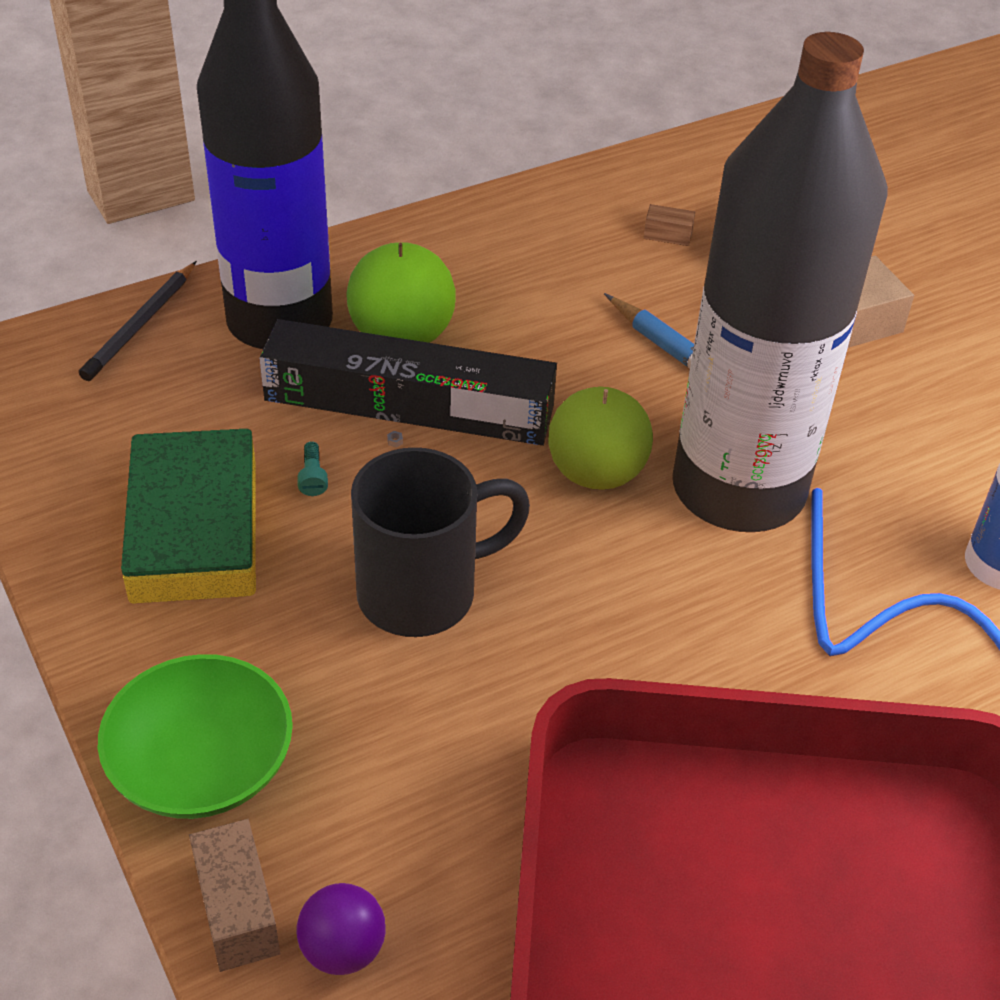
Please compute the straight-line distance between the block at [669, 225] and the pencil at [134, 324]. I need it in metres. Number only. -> 0.403
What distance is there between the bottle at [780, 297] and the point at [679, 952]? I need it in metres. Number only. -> 0.345
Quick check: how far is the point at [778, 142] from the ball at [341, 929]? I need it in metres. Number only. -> 0.447
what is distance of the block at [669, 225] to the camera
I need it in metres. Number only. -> 1.135
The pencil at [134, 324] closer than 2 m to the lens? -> yes
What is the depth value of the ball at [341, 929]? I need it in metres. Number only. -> 0.703
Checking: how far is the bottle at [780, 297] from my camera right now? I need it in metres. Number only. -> 0.808
